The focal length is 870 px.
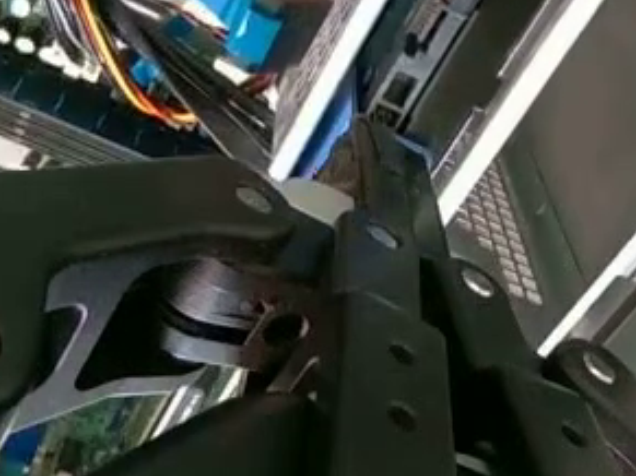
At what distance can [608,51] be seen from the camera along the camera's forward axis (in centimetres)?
29.4

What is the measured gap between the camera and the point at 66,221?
9.6 cm

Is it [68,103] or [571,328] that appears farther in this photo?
[68,103]

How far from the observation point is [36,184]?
10.0 cm

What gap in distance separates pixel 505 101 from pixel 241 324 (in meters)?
0.100

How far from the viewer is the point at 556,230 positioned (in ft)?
0.929

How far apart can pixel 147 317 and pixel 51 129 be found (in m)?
0.237

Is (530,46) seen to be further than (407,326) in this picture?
Yes

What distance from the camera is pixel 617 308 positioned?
8.10 inches

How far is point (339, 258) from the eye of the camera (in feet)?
0.382

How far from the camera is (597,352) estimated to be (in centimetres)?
12.6

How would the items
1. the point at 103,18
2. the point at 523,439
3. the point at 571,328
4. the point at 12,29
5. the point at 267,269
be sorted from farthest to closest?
the point at 12,29
the point at 103,18
the point at 571,328
the point at 267,269
the point at 523,439

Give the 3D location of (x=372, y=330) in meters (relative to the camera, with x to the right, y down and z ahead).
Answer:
(0.006, 0.010, 0.098)

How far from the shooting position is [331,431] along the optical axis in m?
0.082

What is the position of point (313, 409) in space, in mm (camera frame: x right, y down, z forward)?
(0, 18, 91)

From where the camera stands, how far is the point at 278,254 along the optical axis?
0.386ft

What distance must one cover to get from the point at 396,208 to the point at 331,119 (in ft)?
0.226

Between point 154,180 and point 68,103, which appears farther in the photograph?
point 68,103

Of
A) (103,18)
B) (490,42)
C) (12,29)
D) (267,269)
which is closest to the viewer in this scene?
(267,269)

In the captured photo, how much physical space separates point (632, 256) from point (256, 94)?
0.446 feet

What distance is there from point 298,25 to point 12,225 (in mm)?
67

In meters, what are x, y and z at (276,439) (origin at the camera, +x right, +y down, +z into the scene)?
(-0.004, 0.020, 0.087)
